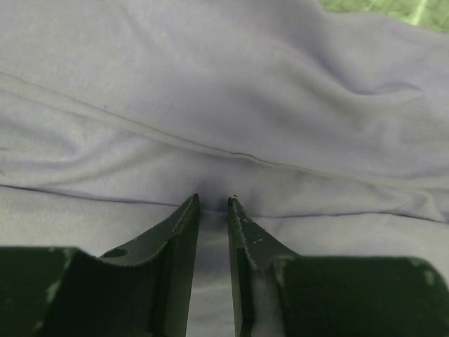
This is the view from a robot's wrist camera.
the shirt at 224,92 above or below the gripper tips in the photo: above
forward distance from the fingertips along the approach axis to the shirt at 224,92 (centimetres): 3.9
